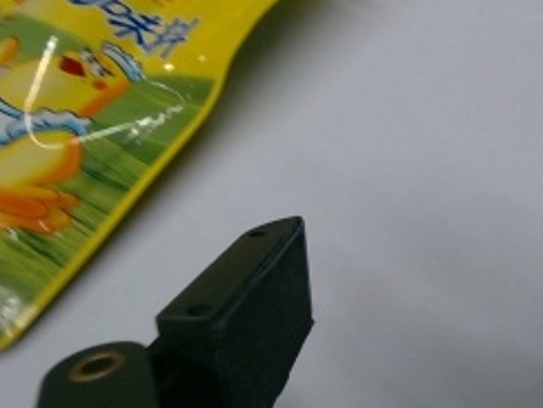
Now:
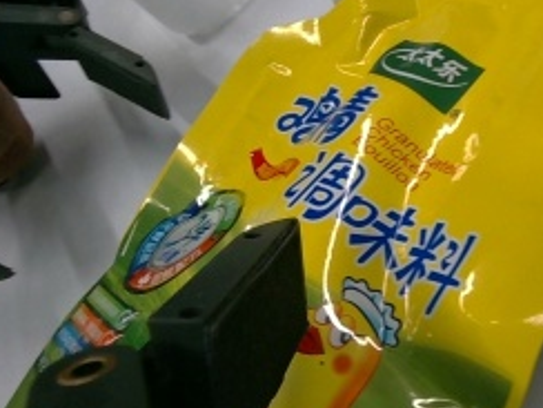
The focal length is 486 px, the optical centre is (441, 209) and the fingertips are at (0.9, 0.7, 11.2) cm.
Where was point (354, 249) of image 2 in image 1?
[112, 27]
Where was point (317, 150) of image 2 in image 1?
out of view
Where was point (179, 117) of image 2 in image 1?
out of view
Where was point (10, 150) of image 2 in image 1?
out of view
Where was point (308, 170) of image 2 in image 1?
out of view
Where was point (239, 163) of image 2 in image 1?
out of view
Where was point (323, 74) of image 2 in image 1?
out of view
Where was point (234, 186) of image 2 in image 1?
out of view
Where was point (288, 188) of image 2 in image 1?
out of view
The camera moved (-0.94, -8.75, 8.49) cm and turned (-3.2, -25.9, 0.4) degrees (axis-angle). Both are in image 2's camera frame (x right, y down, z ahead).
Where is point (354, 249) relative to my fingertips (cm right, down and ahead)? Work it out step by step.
Match in image 1: (112, 27)
Lens distortion: small
Without the rotation = (112, 27) rotated by (3.2, 25.9, -0.4) degrees = (367, 30)
Disparity in y = 30 - 249 = -219 px
Pixels from centre = 30 - 209 = -179 px
Depth = (focal length * move down - pixels from centre * move ahead) / disparity = (486 * (-8.75) - (-179) * 8.49) / (-219) = (-4252.5 - (-1519.71)) / (-219) = -2732.79 / (-219) = 12.5 cm
Right of the camera = (x - centre x) * depth / focal length = (354 - 441) * 12.5 / 486 = -2.2 cm
Down from the camera = (y - centre y) * depth / focal length = (249 - 209) * 12.5 / 486 = 1.0 cm
Offset = (right, down, depth) - fingertips = (-2.2, 1.0, 12.5) - (0.9, 0.7, 11.2) = (-3.1, 0.3, 1.3) cm
Between the fingers? maybe
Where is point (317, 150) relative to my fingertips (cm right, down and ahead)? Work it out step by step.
Match in image 1: out of view, so can't triangulate
Depth by eye ~ 14.4 cm
Right of the camera = (x - centre x) * depth / focal length = (317 - 441) * 14.4 / 486 = -3.7 cm
Down from the camera = (y - centre y) * depth / focal length = (150 - 209) * 14.4 / 486 = -1.7 cm
Offset = (right, down, depth) - fingertips = (-3.7, -1.7, 14.4) - (0.9, 0.7, 11.2) = (-4.6, -2.4, 3.2) cm
Between the fingers? no
